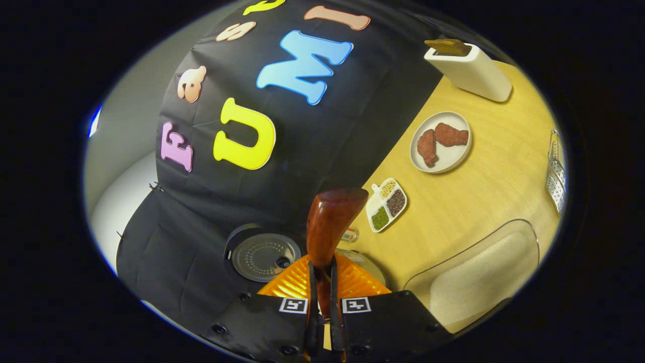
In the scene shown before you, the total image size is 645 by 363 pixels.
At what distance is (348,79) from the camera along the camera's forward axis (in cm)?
49.4

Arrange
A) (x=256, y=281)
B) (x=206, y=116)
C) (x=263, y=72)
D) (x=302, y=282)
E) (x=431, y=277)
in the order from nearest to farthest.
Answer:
(x=302, y=282) < (x=431, y=277) < (x=256, y=281) < (x=263, y=72) < (x=206, y=116)

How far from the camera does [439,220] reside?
29.1cm

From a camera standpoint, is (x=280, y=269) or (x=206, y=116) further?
(x=206, y=116)

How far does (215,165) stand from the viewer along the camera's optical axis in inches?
27.94

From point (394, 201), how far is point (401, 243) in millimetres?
153

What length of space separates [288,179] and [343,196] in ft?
2.217

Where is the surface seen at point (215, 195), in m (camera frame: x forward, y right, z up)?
(0.803, -0.647, -0.072)

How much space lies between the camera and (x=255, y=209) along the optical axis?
32.90 inches

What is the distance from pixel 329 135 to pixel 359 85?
272mm

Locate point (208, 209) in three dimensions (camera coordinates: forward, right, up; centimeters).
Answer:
(85.7, -76.7, -19.1)

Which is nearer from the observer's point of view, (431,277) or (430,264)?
(431,277)

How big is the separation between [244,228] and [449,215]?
1.564 ft

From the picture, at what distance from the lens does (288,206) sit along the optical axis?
820 mm

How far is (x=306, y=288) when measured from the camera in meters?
0.080

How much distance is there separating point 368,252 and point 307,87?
72.0cm

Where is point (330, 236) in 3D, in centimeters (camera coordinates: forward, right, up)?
(9.5, 0.4, -3.7)

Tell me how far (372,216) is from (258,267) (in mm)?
422

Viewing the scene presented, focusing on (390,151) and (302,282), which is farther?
(390,151)

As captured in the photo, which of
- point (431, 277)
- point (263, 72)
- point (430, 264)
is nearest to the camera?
point (431, 277)

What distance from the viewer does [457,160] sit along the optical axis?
272mm

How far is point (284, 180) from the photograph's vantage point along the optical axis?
74.6 cm

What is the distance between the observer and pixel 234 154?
66.6cm
